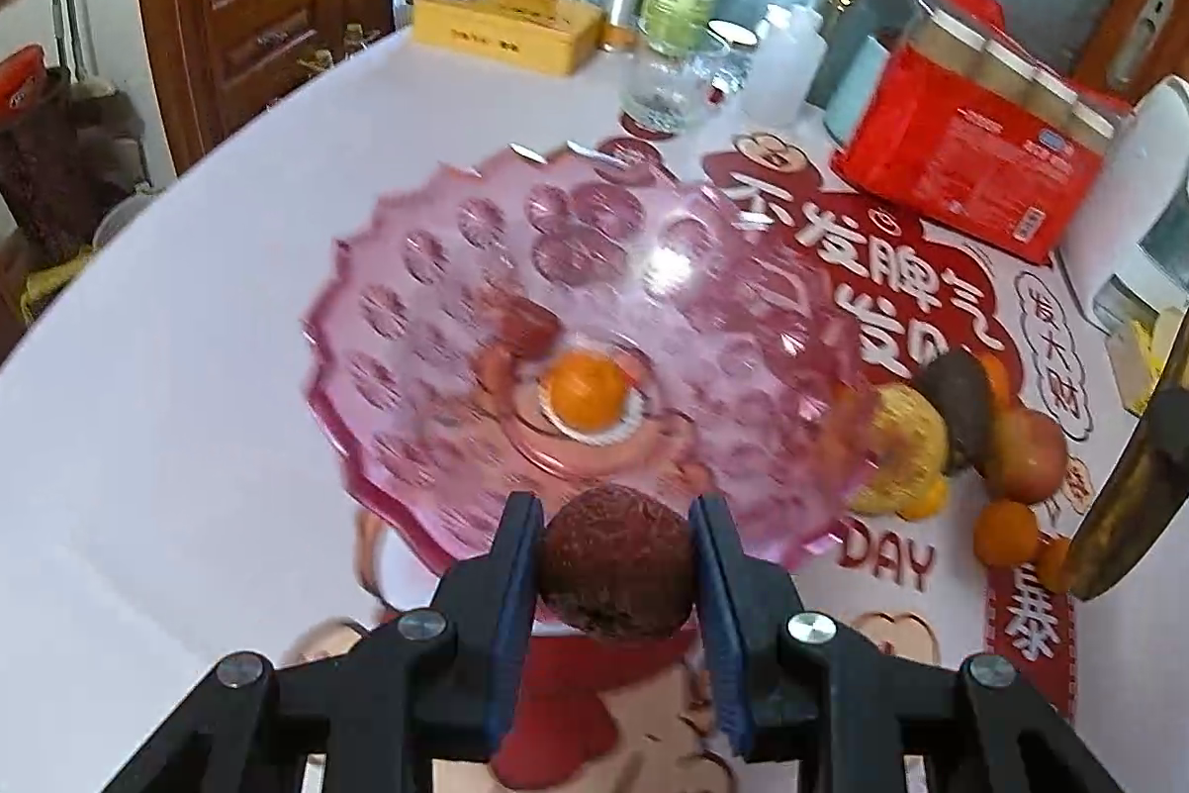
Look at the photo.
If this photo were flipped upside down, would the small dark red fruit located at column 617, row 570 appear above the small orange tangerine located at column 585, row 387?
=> yes
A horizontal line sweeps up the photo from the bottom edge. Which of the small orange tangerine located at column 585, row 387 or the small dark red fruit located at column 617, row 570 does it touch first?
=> the small dark red fruit
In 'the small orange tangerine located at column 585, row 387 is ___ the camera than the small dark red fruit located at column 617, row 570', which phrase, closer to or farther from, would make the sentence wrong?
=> closer to
